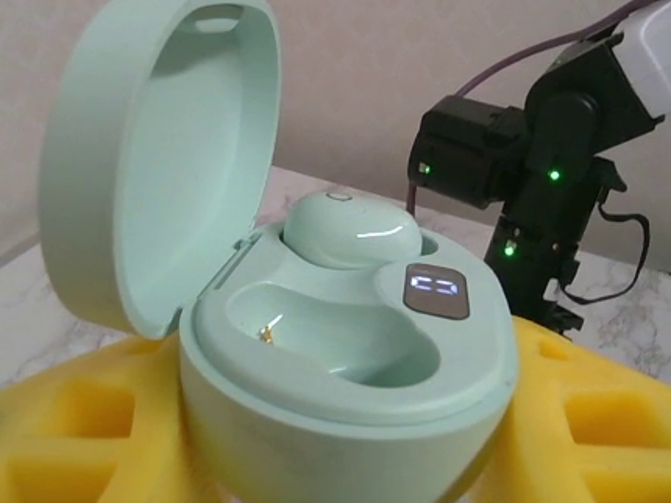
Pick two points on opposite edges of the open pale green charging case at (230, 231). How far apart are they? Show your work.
True size ~ 5.9 cm
Endpoints: (76, 48), (454, 497)
Size in pixels = sqrt((454 - 76)**2 + (497 - 48)**2) = 587 px
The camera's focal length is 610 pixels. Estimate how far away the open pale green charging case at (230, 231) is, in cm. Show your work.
Depth = focal length * true size / size in pixels = 610 * 5.9 / 587 = 6.1 cm
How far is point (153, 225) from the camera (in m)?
0.080
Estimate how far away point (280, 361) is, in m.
0.062
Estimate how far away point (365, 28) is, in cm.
74.9
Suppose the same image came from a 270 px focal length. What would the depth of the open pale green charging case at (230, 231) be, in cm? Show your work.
Depth = focal length * true size / size in pixels = 270 * 5.9 / 587 = 2.7 cm
